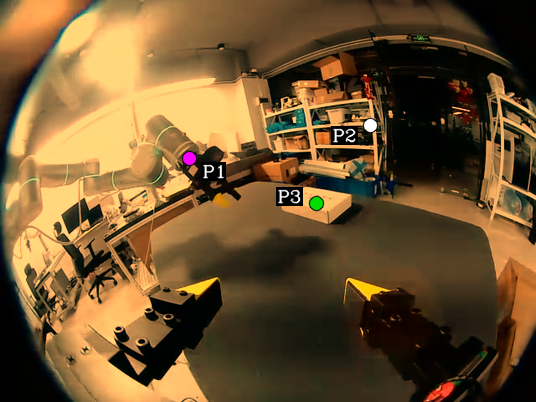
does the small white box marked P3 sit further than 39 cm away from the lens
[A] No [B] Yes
B
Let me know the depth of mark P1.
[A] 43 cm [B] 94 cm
A
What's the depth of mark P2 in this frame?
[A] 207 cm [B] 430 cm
A
